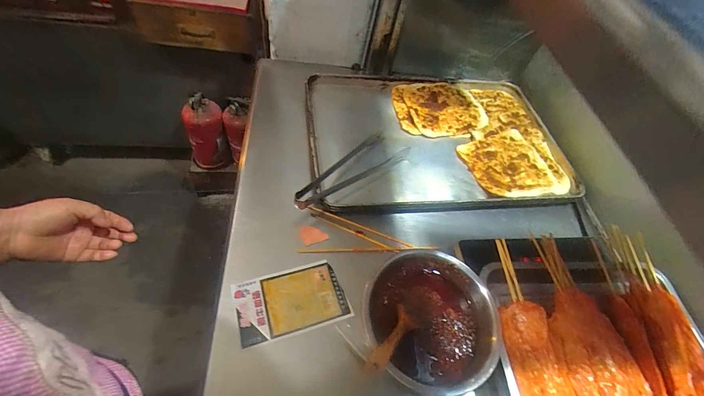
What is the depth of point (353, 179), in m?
0.631
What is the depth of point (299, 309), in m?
0.510
